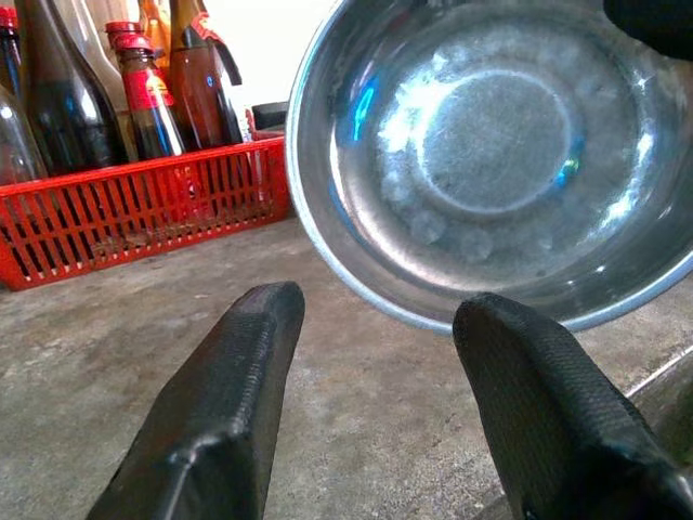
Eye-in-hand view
depth reading for the surface at (358, 229):
189 mm
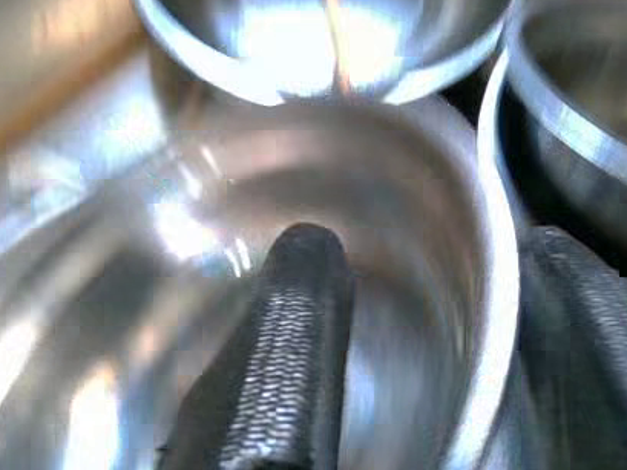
depth reading for the surface at (354, 114):
149 mm
